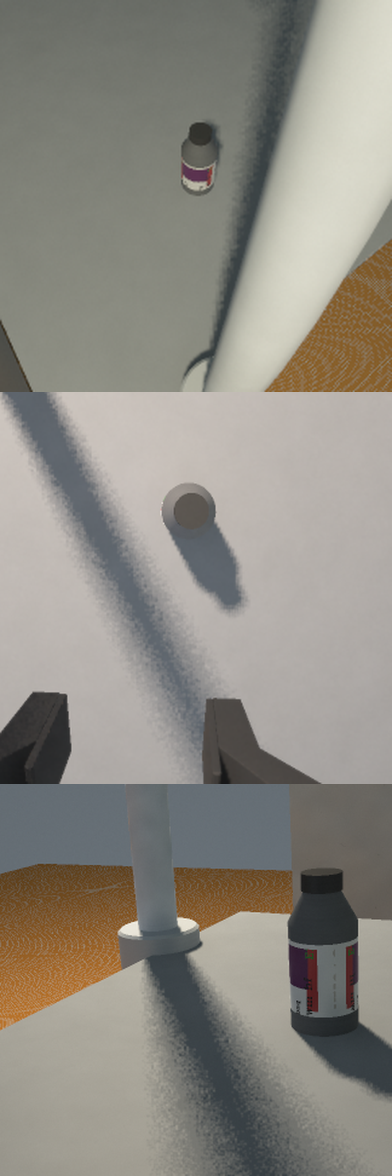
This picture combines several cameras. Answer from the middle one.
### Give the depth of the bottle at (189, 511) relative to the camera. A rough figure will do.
around 37cm

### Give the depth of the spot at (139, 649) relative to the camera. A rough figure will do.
around 51cm

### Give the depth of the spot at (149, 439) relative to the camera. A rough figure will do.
around 47cm

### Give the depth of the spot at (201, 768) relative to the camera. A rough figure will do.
around 54cm

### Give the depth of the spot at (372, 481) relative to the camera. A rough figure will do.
around 50cm

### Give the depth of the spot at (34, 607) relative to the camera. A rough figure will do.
around 49cm

